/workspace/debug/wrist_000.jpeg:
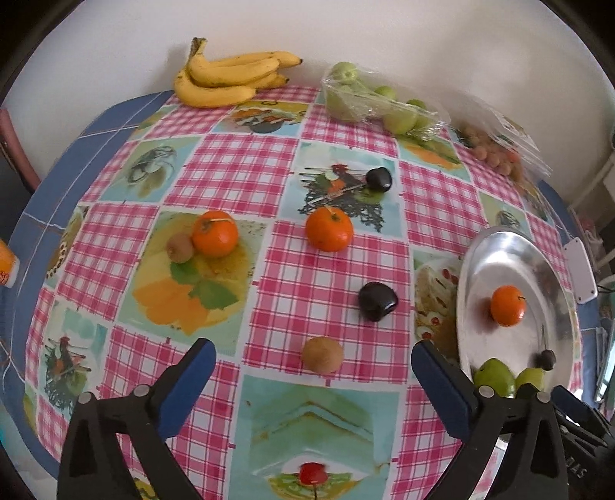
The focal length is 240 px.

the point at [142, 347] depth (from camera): 14.6 centimeters
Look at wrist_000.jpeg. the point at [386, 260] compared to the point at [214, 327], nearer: The point at [214, 327]
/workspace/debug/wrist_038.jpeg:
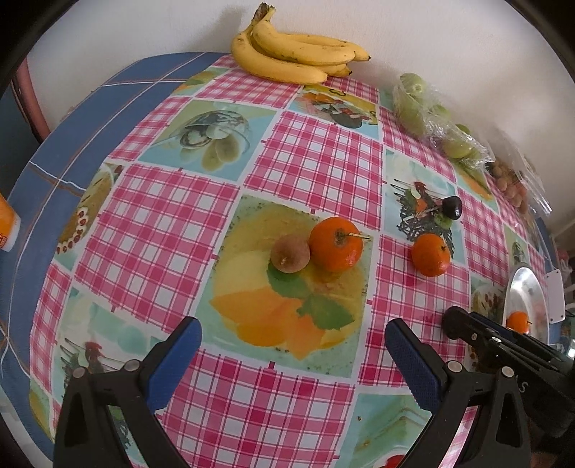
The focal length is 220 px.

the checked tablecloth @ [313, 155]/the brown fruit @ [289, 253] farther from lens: The checked tablecloth
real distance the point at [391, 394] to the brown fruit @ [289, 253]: 13.4 centimeters
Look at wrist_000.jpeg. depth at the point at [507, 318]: 16.1 centimeters
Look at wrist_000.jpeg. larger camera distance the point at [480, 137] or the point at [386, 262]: The point at [480, 137]
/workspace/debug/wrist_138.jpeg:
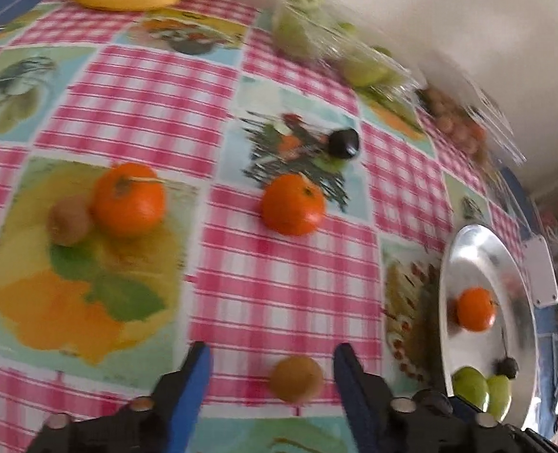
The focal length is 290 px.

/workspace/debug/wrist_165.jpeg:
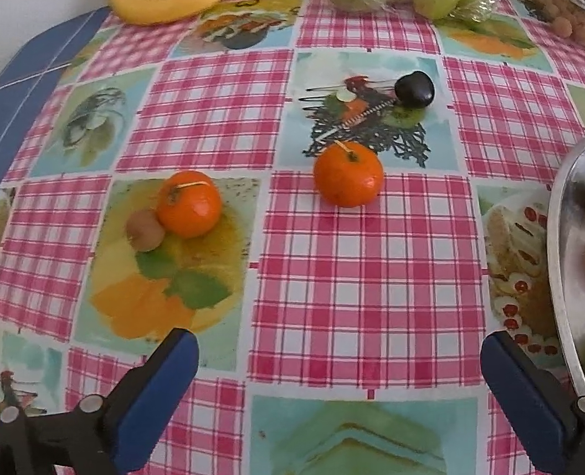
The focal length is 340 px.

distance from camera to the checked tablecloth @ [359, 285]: 17.6 centimeters
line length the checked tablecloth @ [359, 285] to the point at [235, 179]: 10.2 centimeters
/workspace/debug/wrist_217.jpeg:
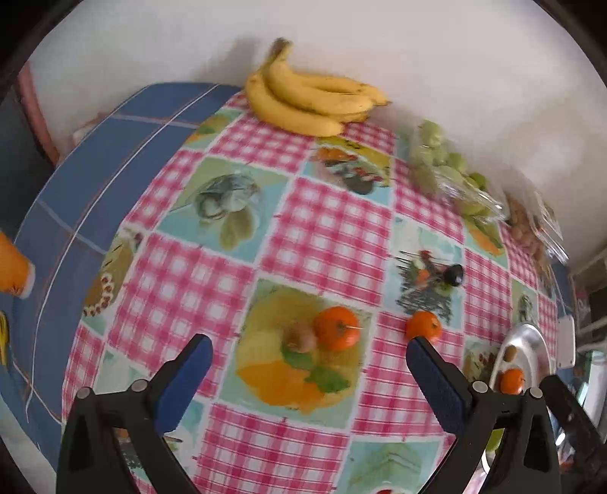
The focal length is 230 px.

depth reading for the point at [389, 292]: 23.1 centimeters
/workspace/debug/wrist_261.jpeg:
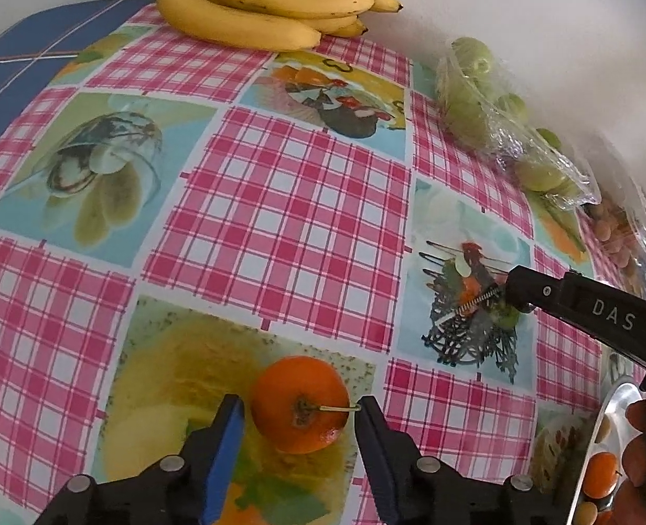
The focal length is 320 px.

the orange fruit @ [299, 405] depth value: 10.0 centimeters
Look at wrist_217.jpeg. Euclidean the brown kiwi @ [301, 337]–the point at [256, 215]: 13.2 centimeters
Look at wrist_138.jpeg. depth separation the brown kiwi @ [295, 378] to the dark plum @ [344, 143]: 9.7 centimeters
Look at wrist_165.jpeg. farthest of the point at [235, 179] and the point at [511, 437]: The point at [235, 179]
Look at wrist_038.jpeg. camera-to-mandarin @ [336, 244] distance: 13.6 centimeters
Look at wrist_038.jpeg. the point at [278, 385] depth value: 12.7 centimeters
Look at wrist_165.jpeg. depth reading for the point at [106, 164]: 23.6 centimeters
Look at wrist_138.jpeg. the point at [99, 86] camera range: 17.2 centimeters
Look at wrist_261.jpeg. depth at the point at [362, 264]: 16.8 centimeters
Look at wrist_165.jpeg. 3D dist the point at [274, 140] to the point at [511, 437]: 23.0 centimeters
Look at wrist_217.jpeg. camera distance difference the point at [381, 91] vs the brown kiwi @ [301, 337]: 11.3 centimeters
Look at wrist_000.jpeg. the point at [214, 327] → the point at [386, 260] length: 15.1 centimeters
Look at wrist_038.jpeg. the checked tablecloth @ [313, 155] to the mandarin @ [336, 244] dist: 11.2 centimeters
